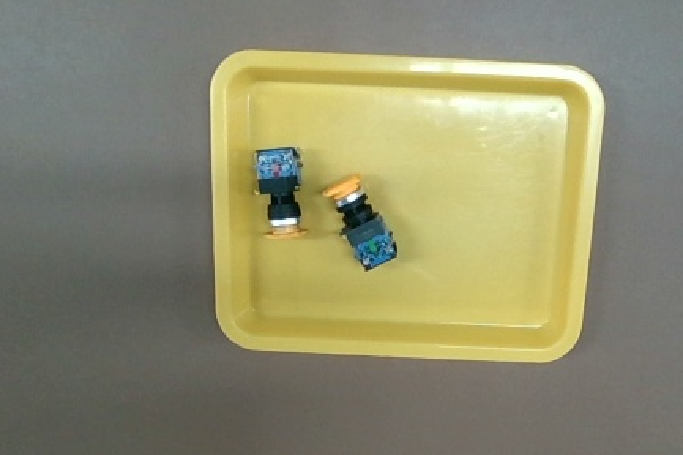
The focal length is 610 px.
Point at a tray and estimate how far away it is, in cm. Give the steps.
Position in the image: (473, 154)
Edges: (213, 198), (593, 215)
Apparent span = sqrt((593 - 213)^2 + (215 - 198)^2) = 380 px
Physical span ≈ 33.1 cm
Depth = focal length * physical span / apparent span = 610 * 33.1 / 380 = 53.1 cm
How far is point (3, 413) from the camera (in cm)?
60.7
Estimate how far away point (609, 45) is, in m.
0.53
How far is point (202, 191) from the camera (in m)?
0.56
